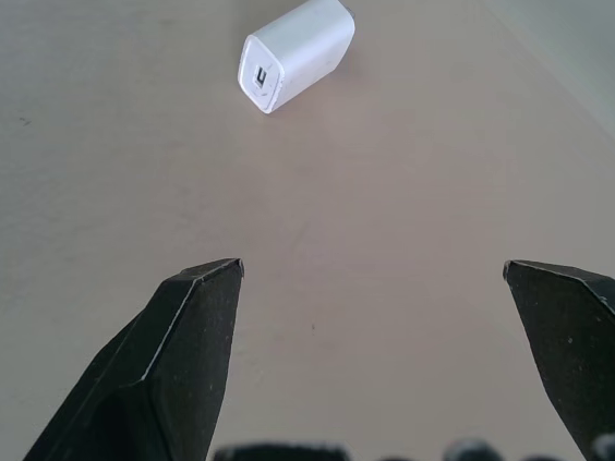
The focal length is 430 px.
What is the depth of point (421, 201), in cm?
22.0
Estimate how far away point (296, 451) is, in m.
0.050
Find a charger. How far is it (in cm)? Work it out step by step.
Pixel: (294, 51)
Opposite edges: (241, 87), (349, 12)
Apparent size = sqrt((349 - 241)^2 + (87 - 12)^2) = 131 px
True size ≈ 5.7 cm
Depth = focal length * true size / apparent size = 430 * 5.7 / 131 = 18.7 cm
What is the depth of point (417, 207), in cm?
21.8
